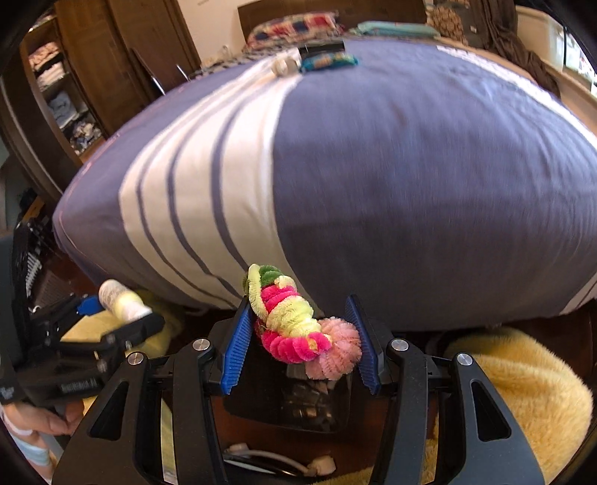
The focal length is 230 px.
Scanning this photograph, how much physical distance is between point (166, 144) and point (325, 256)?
8.33 inches

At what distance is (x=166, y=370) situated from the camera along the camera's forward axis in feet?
0.209

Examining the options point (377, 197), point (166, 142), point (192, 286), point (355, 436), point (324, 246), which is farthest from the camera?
point (355, 436)

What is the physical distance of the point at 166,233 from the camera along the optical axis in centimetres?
19.9

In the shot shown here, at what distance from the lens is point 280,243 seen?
0.169 meters

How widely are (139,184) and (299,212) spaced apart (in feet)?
0.586

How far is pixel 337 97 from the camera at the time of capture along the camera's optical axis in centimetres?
16.1

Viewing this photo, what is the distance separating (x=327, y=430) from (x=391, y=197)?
0.318 m

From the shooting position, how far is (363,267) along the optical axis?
16.4cm

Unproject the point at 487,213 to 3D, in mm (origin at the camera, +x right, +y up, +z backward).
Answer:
(126, 22, -114)

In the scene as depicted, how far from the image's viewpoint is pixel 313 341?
8.8 centimetres

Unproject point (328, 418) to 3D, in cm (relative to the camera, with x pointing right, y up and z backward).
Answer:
(4.5, -25.6, -26.7)

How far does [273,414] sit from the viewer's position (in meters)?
0.288

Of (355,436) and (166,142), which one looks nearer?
(166,142)

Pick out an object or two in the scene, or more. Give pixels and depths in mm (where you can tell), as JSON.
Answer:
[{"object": "wooden wardrobe", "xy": [93, 75]}, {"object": "teal wrapper", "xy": [328, 60], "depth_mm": 241}, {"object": "bottle", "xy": [119, 299], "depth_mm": 140}]

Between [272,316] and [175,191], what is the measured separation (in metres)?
0.148

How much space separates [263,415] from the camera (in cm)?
28.3

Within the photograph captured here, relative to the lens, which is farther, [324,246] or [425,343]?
[425,343]
